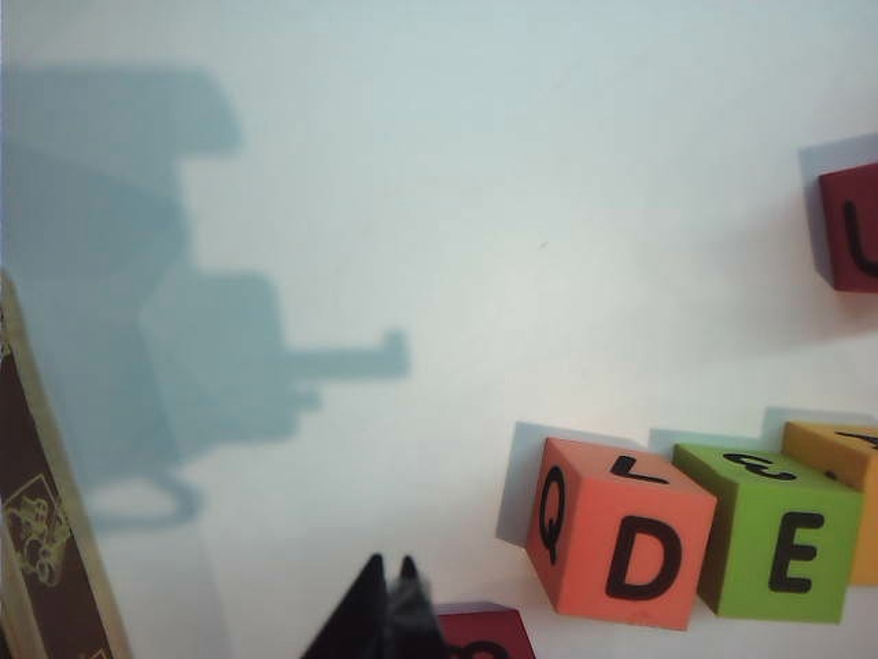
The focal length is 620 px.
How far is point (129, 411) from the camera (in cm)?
24.8
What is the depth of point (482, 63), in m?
0.245
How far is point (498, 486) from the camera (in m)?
0.267
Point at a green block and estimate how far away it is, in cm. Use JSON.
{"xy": [782, 541], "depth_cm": 22.8}
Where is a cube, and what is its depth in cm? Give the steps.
Location: (620, 522)
Edge pixels: (531, 519), (702, 550)
Size in pixels = √((702 - 531)² + (550 - 519)²) = 174 px
Physical size ≈ 6.7 cm
Depth = focal length · physical size / size in pixels = 620 · 6.7 / 174 = 23.9 cm
